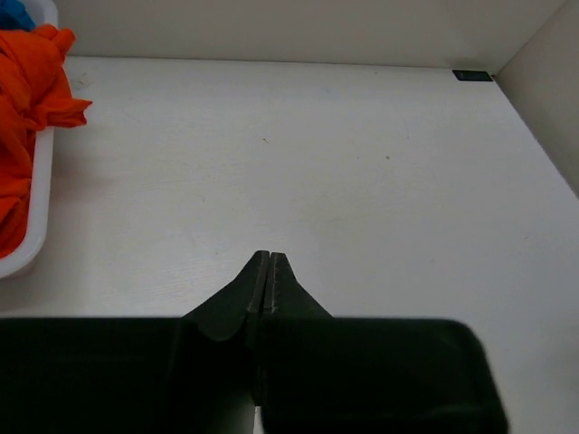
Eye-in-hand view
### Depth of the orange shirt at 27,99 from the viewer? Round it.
30 centimetres.

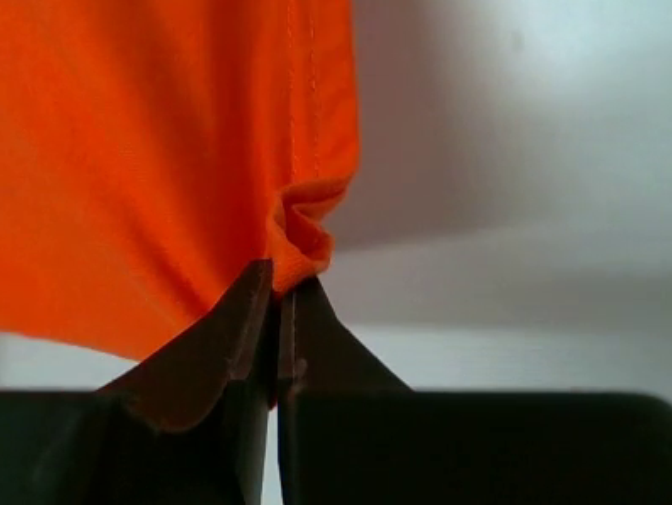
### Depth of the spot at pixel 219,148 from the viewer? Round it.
17 centimetres.

